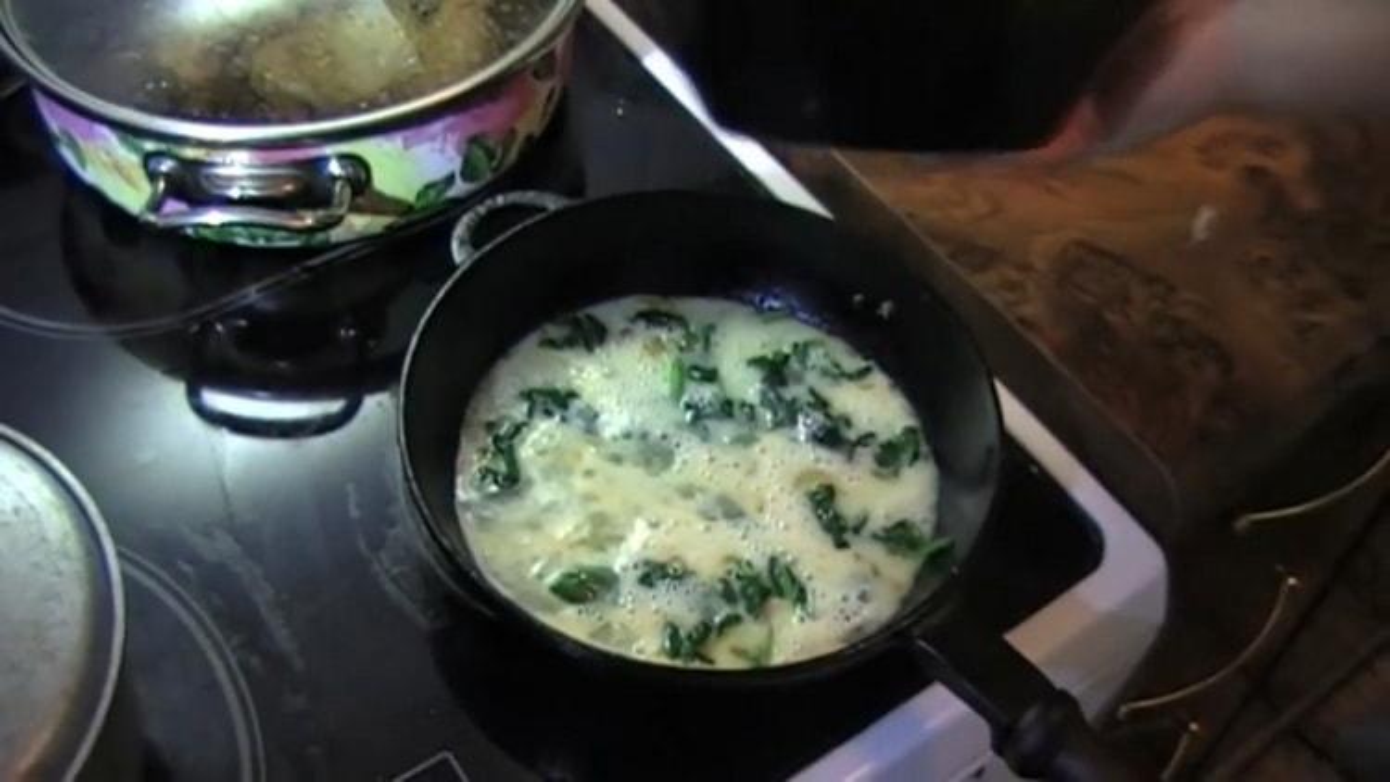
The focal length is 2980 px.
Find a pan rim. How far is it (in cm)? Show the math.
Position in the image: (686, 673)
Edges: (408, 362), (959, 590)
Size in the image = sqrt((959 - 408)**2 + (590 - 362)**2) = 596 px
Actual size ~ 24.9 cm
Distance from the camera = focal length * actual size / size in the image = 2980 * 24.9 / 596 = 124.5 cm
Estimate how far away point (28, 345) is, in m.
1.424
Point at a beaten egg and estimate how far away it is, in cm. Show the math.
Position in the image: (695, 482)
Edges: (462, 449), (933, 519)
Size in the image = sqrt((933 - 462)**2 + (519 - 449)**2) = 476 px
Actual size ~ 21.7 cm
Distance from the camera = focal length * actual size / size in the image = 2980 * 21.7 / 476 = 135.9 cm
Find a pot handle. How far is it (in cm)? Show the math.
Position in the image: (252, 193)
Edges: (151, 195), (366, 188)
Size in the image = sqrt((366 - 151)**2 + (195 - 188)**2) = 215 px
Actual size ~ 10.2 cm
Distance from the camera = focal length * actual size / size in the image = 2980 * 10.2 / 215 = 141.4 cm
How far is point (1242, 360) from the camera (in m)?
1.572
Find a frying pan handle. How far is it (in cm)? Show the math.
Position in the image: (492, 206)
Edges: (449, 247), (555, 193)
Size in the image = sqrt((555 - 449)**2 + (247 - 193)**2) = 119 px
Actual size ~ 5.8 cm
Distance from the camera = focal length * actual size / size in the image = 2980 * 5.8 / 119 = 145.2 cm
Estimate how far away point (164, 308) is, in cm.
144.6
